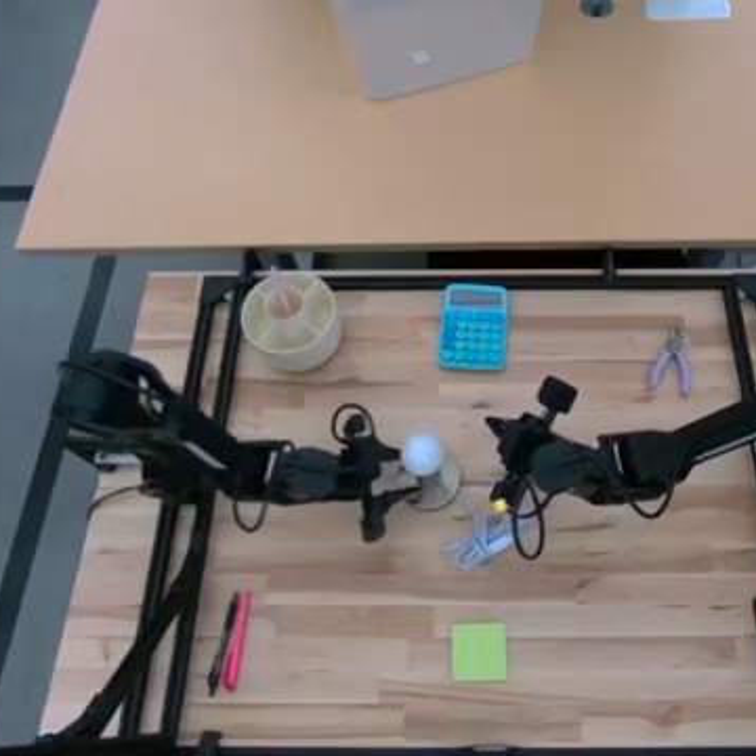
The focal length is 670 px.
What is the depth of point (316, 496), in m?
0.918
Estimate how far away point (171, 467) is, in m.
0.883
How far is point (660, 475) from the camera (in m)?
0.767
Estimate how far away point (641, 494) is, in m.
0.781
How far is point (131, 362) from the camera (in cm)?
71.2
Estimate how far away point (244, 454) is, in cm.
86.0
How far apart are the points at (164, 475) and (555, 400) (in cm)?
52.5
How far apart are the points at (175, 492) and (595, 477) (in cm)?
57.1
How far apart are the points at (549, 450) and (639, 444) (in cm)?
11.2
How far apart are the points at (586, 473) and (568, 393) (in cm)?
15.7
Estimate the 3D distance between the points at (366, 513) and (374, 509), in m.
0.013
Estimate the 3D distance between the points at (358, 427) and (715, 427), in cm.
49.3
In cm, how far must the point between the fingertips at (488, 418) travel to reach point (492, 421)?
1.6
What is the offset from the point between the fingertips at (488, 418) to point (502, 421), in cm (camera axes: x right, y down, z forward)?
2.0, 0.1, -2.7
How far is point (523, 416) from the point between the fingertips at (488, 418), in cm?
7.8
